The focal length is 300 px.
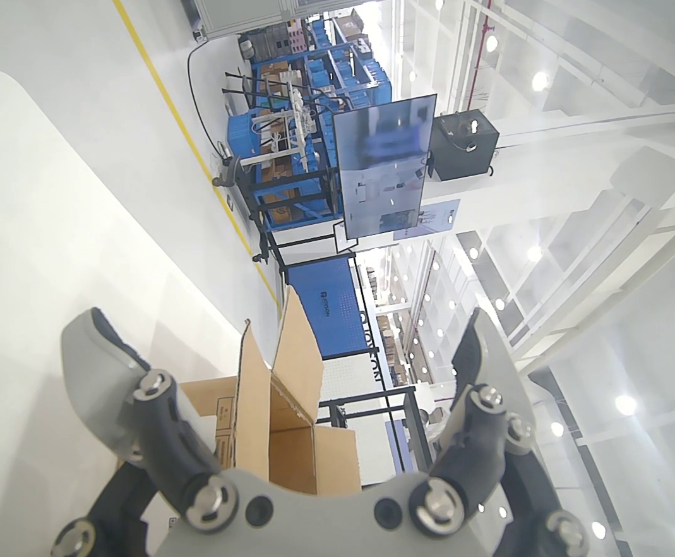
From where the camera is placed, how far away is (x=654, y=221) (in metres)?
3.424

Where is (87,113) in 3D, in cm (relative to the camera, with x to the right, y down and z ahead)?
(-102.8, -68.3, 118.3)

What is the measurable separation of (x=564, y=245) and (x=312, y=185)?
146.66 inches

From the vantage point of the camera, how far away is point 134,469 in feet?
0.250

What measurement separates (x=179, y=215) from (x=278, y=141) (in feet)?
5.918

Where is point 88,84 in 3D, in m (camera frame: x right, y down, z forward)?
(-1.056, -0.827, 1.213)

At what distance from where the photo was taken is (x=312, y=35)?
4427mm

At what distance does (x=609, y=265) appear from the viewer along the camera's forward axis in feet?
12.530

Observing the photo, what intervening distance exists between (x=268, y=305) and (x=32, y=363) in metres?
3.236

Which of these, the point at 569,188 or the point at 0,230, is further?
the point at 569,188

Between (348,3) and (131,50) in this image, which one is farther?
(348,3)

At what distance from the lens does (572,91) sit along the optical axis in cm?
399.4

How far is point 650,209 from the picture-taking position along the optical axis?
3.540 metres

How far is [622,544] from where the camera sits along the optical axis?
140.14 inches

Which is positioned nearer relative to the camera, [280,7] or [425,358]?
[280,7]

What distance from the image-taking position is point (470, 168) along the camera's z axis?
11.992 ft

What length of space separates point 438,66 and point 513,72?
3.642 feet

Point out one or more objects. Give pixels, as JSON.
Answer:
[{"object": "box", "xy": [290, 415]}]
